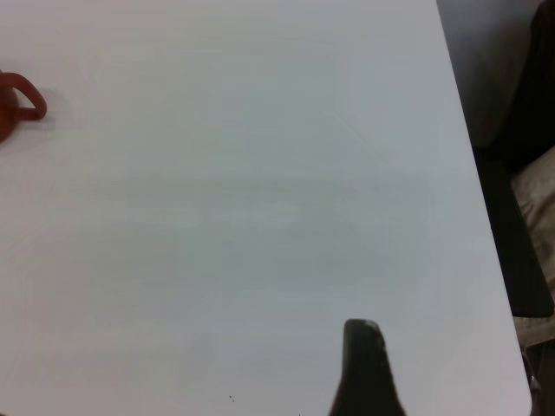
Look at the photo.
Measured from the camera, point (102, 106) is 59 centimetres away.
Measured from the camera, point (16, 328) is 46 centimetres away.
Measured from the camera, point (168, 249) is 50 centimetres away.
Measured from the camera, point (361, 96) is 60 centimetres away.
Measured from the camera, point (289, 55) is 63 centimetres away.
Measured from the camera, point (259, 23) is 66 centimetres away.
